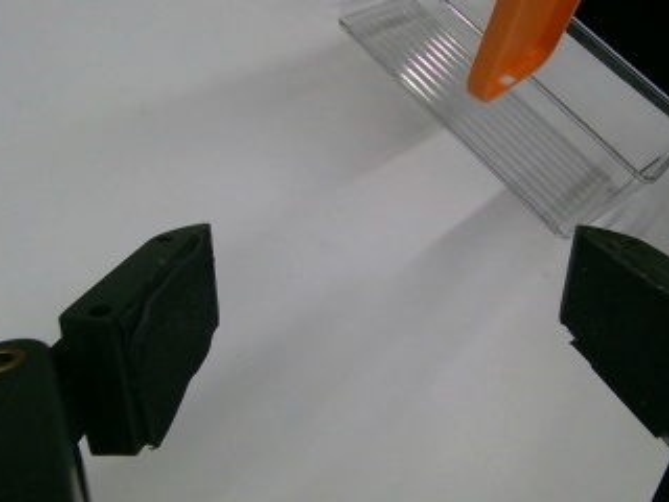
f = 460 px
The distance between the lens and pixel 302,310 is 24.2 centimeters.
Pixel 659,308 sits 7.2 centimeters from the camera.
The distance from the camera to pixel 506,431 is 23.5 centimeters.
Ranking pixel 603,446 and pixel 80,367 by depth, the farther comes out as pixel 603,446.
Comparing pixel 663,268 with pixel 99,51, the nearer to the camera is pixel 663,268.
